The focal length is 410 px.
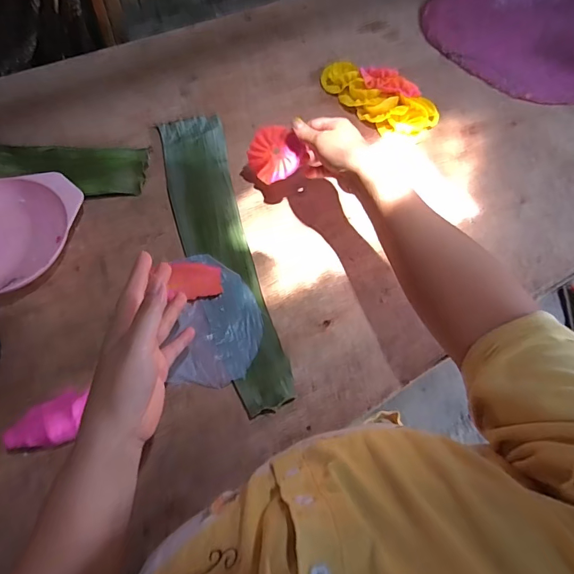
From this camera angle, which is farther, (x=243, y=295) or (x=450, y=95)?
(x=450, y=95)

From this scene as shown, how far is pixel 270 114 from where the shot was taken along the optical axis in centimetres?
57.6

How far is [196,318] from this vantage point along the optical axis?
45.1 centimetres

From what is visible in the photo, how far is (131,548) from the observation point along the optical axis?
36.0 centimetres

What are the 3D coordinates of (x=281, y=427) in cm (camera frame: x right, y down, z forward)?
(-0.7, 12.8, 41.6)

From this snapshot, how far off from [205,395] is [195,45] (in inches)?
21.09

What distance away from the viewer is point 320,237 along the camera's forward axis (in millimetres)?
510

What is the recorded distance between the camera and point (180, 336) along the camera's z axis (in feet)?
1.27

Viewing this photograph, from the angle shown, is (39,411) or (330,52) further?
(330,52)

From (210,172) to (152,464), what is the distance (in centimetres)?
33.1

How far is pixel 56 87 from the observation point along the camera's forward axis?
0.55m

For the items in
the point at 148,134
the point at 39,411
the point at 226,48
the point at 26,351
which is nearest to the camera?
the point at 39,411

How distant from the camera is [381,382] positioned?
1.474 feet

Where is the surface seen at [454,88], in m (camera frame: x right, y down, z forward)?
(0.265, -0.318, 0.629)

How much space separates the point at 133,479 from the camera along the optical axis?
0.992ft

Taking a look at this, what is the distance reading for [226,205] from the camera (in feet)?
1.66

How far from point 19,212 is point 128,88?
0.25 meters

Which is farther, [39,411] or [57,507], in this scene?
[39,411]

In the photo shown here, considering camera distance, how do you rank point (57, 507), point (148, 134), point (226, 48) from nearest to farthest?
point (57, 507) → point (148, 134) → point (226, 48)

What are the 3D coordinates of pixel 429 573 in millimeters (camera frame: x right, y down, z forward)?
(68, 135, 228)

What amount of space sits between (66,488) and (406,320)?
349 millimetres

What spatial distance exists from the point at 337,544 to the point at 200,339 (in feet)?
0.80

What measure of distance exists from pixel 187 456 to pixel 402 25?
74.6cm
